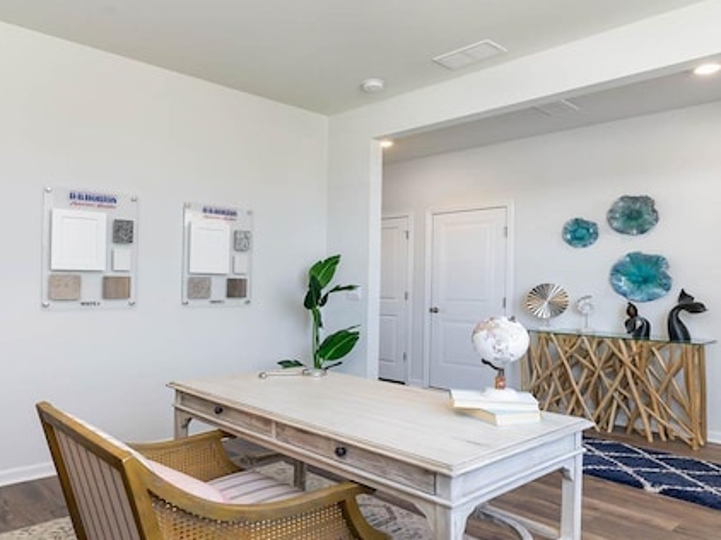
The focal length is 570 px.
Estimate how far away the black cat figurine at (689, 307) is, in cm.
414.5
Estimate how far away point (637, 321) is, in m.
4.336
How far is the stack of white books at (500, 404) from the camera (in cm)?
189.2
